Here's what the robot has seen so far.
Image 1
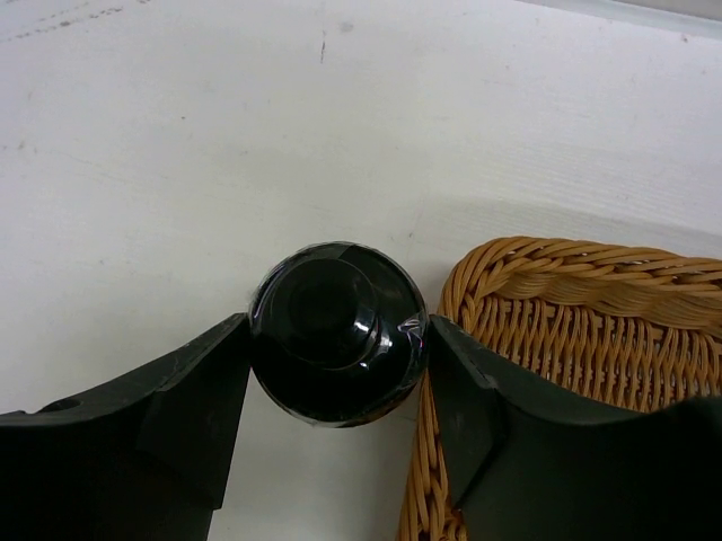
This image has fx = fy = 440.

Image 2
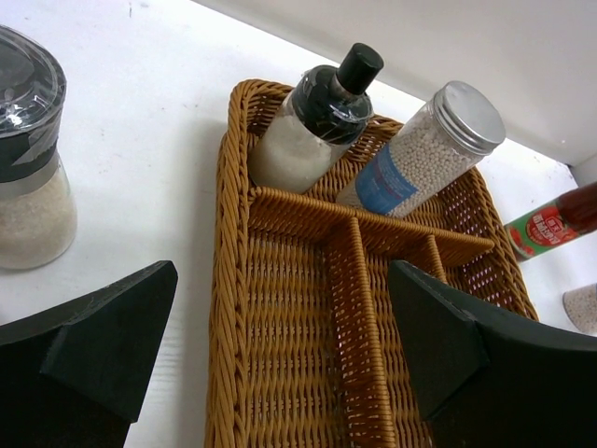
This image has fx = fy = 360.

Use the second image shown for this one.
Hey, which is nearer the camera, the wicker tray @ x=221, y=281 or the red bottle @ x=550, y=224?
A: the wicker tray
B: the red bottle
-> A
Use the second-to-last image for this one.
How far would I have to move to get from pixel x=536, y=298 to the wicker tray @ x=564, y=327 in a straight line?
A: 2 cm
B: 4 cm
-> A
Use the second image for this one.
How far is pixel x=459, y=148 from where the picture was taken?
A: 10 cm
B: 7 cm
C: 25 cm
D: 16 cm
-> C
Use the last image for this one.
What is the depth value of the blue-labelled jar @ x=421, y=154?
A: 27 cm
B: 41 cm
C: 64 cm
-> A
